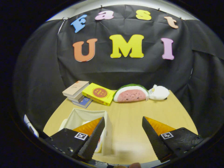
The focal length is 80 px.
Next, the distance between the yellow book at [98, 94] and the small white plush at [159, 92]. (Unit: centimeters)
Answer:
50.4
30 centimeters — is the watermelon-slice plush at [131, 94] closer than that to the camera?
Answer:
Nope.
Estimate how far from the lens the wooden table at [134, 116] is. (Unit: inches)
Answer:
17.3
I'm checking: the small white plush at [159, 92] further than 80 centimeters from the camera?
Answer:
Nope.
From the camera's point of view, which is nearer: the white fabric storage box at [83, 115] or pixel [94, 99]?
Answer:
white fabric storage box at [83, 115]
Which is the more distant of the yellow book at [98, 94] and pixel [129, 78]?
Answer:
pixel [129, 78]
